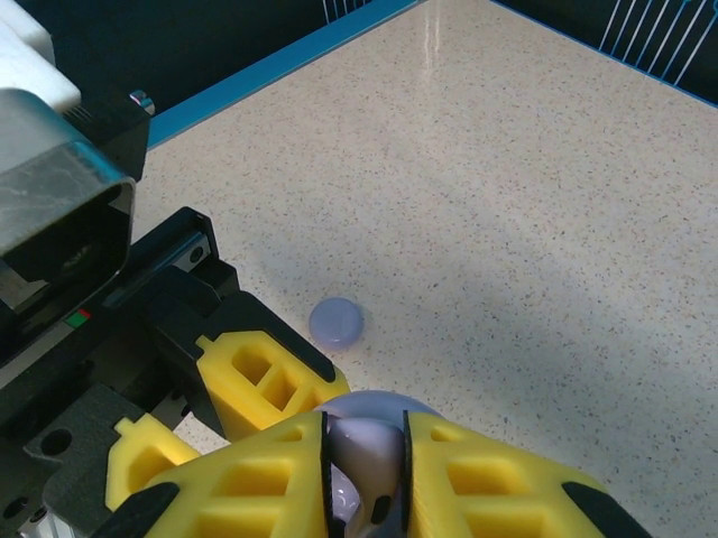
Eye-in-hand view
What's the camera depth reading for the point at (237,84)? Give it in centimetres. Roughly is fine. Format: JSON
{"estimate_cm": 64}
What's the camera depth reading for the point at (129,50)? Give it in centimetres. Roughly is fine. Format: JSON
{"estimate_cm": 56}
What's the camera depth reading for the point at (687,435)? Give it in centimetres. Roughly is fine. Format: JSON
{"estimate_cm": 33}
